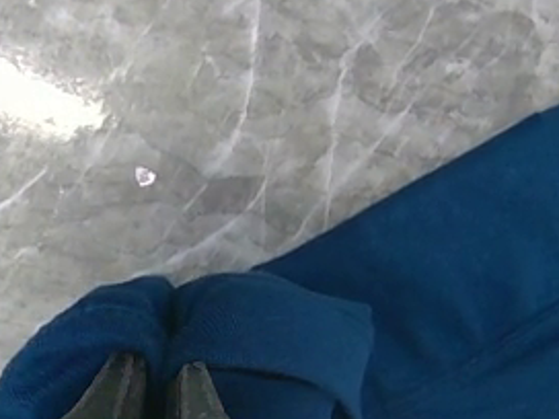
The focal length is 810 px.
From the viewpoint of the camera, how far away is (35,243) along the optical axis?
272 millimetres

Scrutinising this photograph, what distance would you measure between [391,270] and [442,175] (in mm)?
39

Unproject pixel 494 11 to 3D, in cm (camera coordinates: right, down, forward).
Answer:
(7.6, -7.1, 30.4)

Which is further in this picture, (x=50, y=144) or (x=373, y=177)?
(x=373, y=177)

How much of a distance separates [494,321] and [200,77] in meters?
0.139

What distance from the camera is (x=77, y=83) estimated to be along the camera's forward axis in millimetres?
272

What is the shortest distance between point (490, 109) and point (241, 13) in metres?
0.098

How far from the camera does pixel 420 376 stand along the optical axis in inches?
11.68

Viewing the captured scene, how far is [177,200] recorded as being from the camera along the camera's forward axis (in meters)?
0.282

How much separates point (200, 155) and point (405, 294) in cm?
8.9

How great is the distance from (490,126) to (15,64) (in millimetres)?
171

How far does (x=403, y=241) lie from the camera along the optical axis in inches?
11.65

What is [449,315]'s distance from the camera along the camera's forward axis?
0.978 feet

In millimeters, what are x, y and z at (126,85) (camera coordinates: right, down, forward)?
(-53, -42, 276)

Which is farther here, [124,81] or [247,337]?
[124,81]

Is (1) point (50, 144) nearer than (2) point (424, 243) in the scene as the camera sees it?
Yes

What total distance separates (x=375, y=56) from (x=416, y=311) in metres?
0.092

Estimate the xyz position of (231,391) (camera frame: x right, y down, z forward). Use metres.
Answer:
(-0.009, 0.035, 0.151)

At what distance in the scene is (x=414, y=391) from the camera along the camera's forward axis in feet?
0.969

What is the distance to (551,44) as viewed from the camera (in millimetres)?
310

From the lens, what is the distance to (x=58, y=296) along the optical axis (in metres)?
0.275

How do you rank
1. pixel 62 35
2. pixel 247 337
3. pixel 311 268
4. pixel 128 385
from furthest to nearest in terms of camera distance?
1. pixel 311 268
2. pixel 62 35
3. pixel 247 337
4. pixel 128 385

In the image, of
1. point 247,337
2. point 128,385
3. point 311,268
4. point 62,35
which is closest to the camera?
point 128,385
